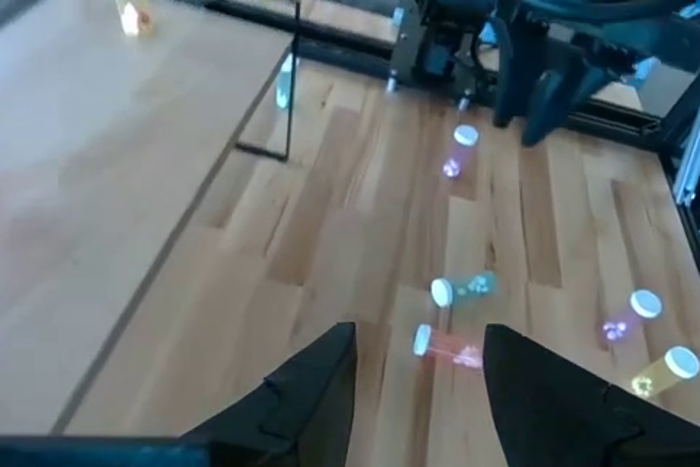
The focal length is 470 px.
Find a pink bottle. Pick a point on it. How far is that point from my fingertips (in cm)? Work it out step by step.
Where the fingertips would meet: pixel (429, 347), depth ≈ 11.0 cm
Pink bottle: pixel (645, 309), depth ≈ 43.1 cm
Forward = object depth − fingertip depth = 43.1 − 11.0 = 32.1 cm
Right of the fingertips ≈ 23.0 cm
Down from the fingertips ≈ 2.2 cm
Straight-line distance = √(forward² + right² + down²) = √(32.1² + 23.0² + 2.2²) = 39.6 cm
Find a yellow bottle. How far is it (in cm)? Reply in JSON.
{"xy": [136, 29], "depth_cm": 37.7}
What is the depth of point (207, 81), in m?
0.360
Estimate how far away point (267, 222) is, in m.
0.479
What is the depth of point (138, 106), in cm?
32.9
